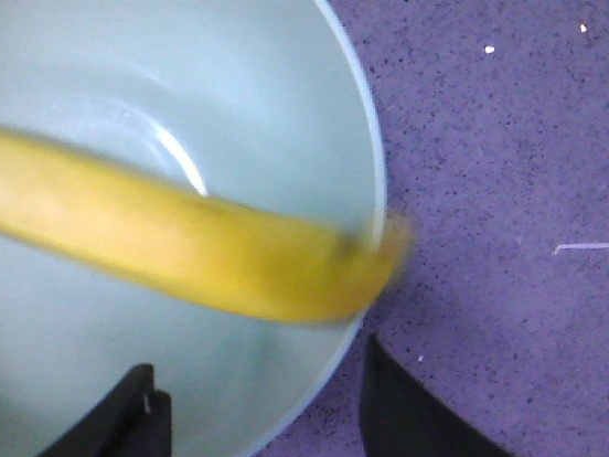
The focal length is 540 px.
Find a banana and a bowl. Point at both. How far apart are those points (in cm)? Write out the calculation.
Banana: pixel (207, 251), depth ≈ 18.9 cm
Bowl: pixel (239, 99), depth ≈ 23.0 cm
Gap in the image plane ≈ 6.5 cm
Depth gap = 23.0 - 18.9 = 4.1 cm
Distance = √(gap in the image plane² + depth gap²) = √(6.5² + 4.1²) = 7.7 cm
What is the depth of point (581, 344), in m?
0.322
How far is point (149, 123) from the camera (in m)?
0.245
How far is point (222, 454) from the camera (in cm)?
17.8
